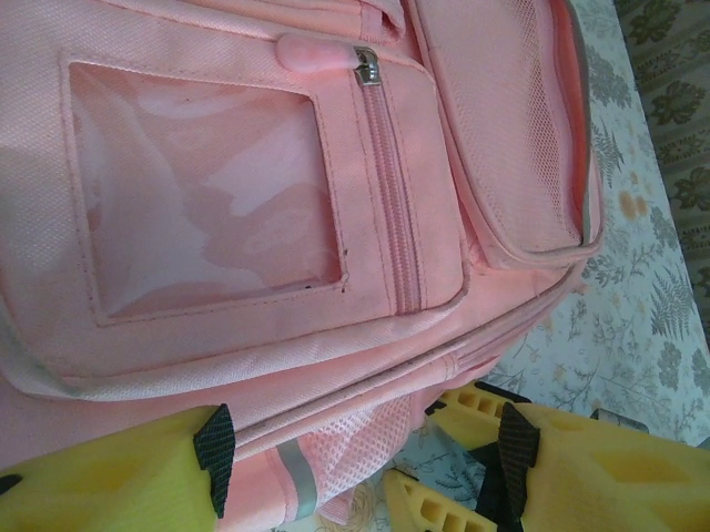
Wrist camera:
In what sideways direction, relative to this photo, does the grey strip seen at (294,460) have to be moved to line up with the gripper?
Right
If the bag seen at (296,213) marks the destination, how far should the grey strip seen at (294,460) travel left/right, up/down and forward/back as the camera sees it? Answer in centimetres. Round it.
Right: 0 cm / up: 10 cm / back: 2 cm
